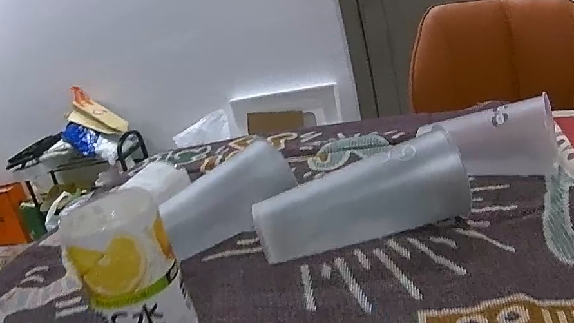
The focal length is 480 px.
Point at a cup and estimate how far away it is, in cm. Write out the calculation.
Position in the image: (412, 184)
Endpoints: (351, 165), (372, 239)
Apparent size = sqrt((372 - 351)^2 + (239 - 165)^2) = 77 px
True size: about 6.6 cm
Depth = focal length * true size / apparent size = 480 * 6.6 / 77 = 41.1 cm
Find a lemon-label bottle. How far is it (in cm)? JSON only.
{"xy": [115, 242], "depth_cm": 26.0}
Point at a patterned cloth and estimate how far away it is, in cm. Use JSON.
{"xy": [534, 280], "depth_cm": 29.8}
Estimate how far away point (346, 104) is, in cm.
186.7
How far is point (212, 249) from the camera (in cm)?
47.2
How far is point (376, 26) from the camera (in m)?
1.676
